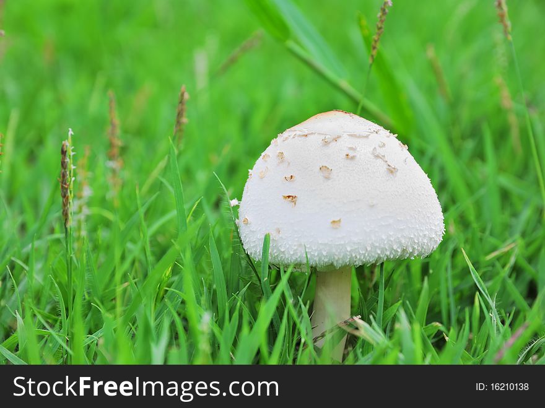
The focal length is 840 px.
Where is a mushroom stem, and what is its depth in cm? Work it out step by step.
Location: (332, 304)
Edge pixels: (332, 358), (335, 270)
Size in the image = sqrt((335 - 332)**2 + (358 - 270)**2) = 88 px
Real size ~ 3.8 cm
Depth = focal length * real size / size in the image = 840 * 3.8 / 88 = 36.3 cm
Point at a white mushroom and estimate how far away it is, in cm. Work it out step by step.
Location: (337, 202)
Edge pixels: (244, 248), (423, 172)
Size in the image = sqrt((423 - 244)**2 + (248 - 172)**2) = 194 px
Real size ~ 7.7 cm
Depth = focal length * real size / size in the image = 840 * 7.7 / 194 = 33.3 cm
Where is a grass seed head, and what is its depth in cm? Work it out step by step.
Location: (67, 178)
Edge pixels: (67, 228), (68, 130)
Size in the image = sqrt((68 - 67)**2 + (228 - 130)**2) = 98 px
Real size ~ 3.8 cm
Depth = focal length * real size / size in the image = 840 * 3.8 / 98 = 32.6 cm
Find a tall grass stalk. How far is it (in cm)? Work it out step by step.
Location: (67, 214)
Edge pixels: (69, 130), (69, 340)
Size in the image = 340 - 130 = 210 px
Real size ~ 8.2 cm
Depth = focal length * real size / size in the image = 840 * 8.2 / 210 = 32.8 cm
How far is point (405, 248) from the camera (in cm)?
33.2
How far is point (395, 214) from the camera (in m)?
0.33
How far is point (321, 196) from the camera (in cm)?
33.0
